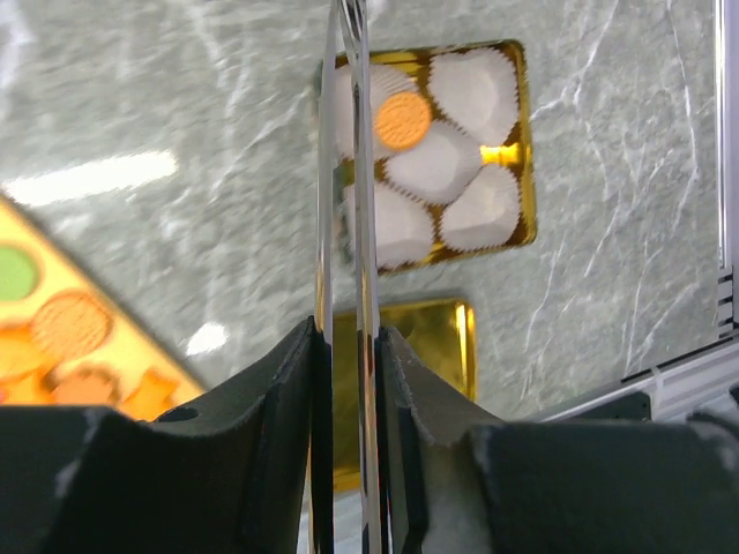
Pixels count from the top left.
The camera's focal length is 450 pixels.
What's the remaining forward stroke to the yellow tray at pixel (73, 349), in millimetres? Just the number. 91
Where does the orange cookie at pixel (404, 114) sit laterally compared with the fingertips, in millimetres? 32 right
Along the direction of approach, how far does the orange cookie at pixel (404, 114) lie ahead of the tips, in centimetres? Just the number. 25.7
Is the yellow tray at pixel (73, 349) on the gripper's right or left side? left
